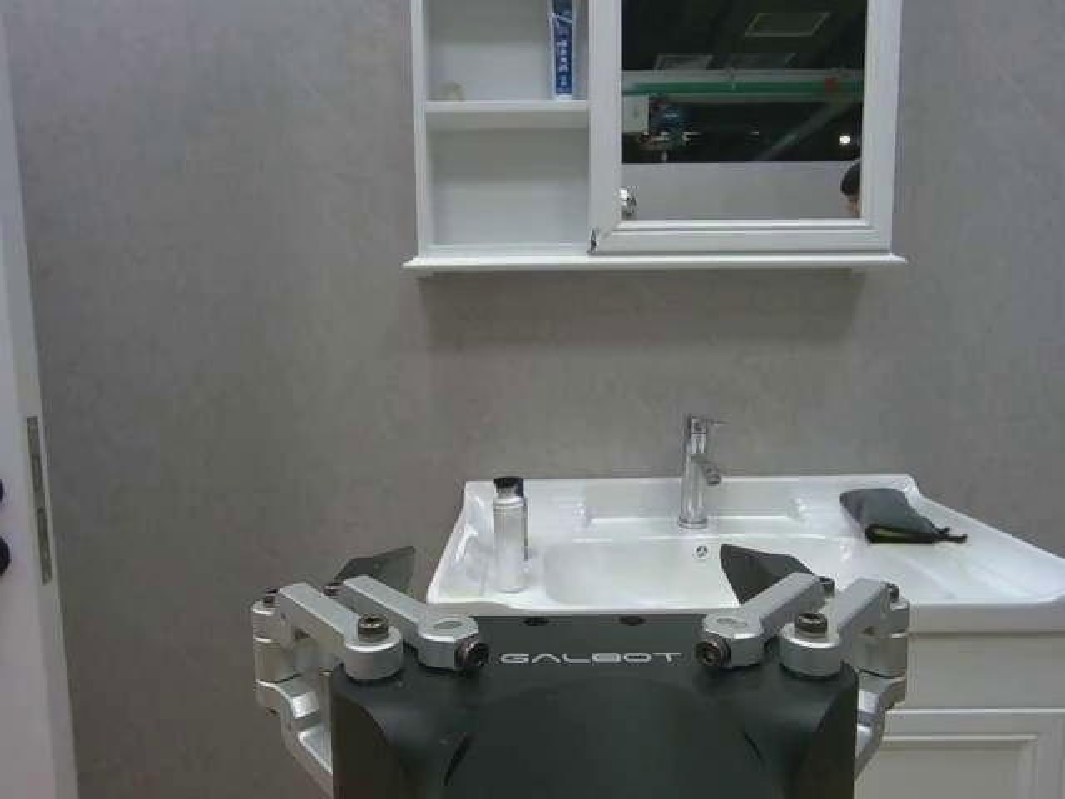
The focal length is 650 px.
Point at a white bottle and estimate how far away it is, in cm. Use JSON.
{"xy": [508, 506], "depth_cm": 80.6}
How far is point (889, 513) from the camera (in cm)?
101.0
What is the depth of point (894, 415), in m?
1.146
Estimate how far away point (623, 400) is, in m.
1.137
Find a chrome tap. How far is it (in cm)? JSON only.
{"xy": [701, 473], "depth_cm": 101.0}
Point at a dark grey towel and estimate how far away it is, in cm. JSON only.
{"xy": [886, 515], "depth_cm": 100.6}
